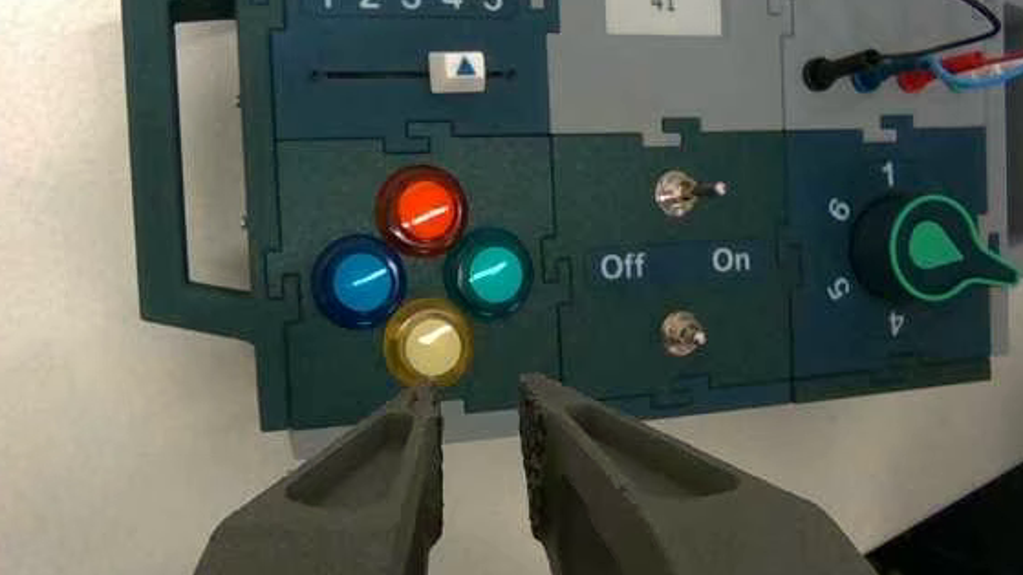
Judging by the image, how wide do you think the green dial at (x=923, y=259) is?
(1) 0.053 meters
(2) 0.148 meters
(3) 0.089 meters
(1)
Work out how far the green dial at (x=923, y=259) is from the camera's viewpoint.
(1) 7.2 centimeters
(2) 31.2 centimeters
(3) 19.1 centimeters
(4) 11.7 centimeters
(2)
